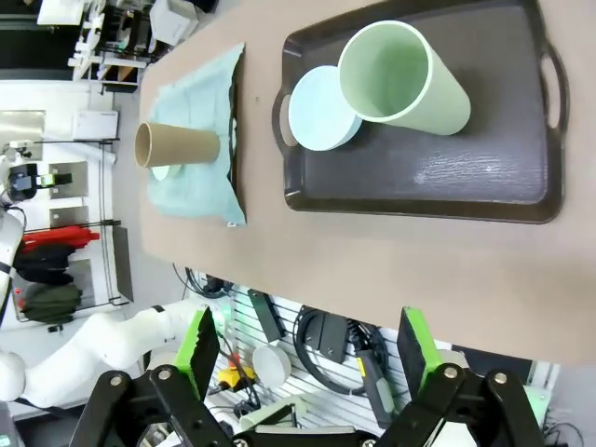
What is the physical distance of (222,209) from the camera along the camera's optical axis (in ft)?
2.121

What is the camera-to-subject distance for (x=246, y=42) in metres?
0.579

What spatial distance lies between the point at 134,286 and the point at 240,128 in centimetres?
350.0

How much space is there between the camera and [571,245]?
0.283 meters

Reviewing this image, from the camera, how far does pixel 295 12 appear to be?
49.1 centimetres

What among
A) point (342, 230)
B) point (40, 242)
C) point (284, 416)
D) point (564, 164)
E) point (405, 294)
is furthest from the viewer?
point (40, 242)

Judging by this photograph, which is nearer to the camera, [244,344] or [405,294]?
[405,294]

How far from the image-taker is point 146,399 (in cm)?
9.8

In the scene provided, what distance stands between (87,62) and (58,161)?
3.934ft

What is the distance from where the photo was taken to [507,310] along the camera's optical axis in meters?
0.339

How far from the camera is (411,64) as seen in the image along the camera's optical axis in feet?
1.021

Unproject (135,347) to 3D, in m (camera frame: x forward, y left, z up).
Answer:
(0.749, 0.421, -0.296)

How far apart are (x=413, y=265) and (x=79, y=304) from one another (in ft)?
12.572

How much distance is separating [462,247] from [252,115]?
1.378ft

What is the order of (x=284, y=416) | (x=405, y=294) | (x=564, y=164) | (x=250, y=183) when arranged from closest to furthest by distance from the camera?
(x=564, y=164) → (x=405, y=294) → (x=250, y=183) → (x=284, y=416)

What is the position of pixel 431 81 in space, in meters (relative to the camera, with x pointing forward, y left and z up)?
(0.217, -0.094, 0.109)

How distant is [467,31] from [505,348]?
38.7 centimetres

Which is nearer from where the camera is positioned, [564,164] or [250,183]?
[564,164]

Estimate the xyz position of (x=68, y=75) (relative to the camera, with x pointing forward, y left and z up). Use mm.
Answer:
(2667, 2440, 1619)

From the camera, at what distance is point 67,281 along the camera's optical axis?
302.0 cm

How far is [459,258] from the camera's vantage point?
14.79 inches

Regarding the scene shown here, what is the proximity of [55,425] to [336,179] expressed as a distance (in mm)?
4828

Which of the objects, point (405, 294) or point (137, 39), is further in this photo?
point (137, 39)
